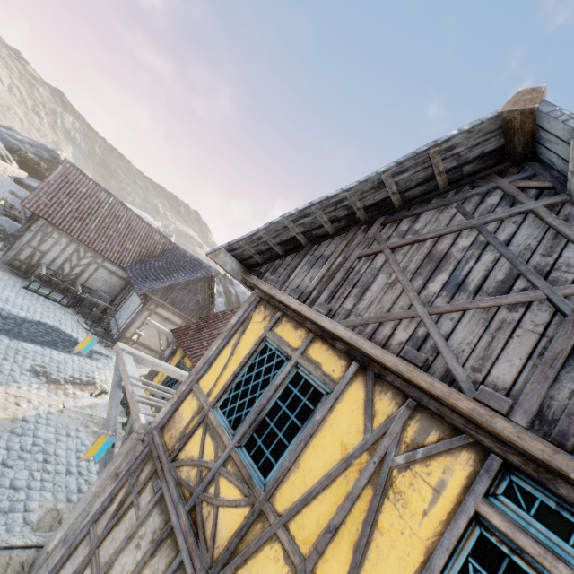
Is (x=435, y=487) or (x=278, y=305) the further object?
(x=278, y=305)

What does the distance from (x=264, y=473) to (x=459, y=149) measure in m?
4.31

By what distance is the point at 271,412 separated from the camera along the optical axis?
12.0 ft

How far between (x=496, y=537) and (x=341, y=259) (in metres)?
3.05

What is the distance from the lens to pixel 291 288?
14.2ft

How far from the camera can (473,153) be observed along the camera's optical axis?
3.29 metres

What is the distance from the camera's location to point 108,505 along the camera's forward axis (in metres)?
4.44

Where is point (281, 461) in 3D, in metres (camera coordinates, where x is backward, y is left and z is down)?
(-3.24, 0.07, 1.97)

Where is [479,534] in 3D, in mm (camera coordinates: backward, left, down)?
(-2096, -1405, 1811)

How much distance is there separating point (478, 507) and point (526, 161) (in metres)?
3.44

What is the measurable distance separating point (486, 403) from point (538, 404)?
1.04 ft

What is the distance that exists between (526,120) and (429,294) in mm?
1950

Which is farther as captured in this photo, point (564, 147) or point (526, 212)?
point (526, 212)

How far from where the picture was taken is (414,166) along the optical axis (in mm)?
3467

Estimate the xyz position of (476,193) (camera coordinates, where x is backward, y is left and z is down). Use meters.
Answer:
(-3.36, -2.22, -1.10)

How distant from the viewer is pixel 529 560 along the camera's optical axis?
75.2 inches

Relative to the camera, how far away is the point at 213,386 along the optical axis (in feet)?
14.8

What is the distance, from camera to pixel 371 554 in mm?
2373

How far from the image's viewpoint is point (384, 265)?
141 inches

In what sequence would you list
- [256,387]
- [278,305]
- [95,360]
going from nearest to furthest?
[256,387], [278,305], [95,360]

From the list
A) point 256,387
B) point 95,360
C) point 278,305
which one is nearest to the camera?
point 256,387

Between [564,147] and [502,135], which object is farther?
[502,135]

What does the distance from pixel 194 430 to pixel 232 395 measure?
0.77m
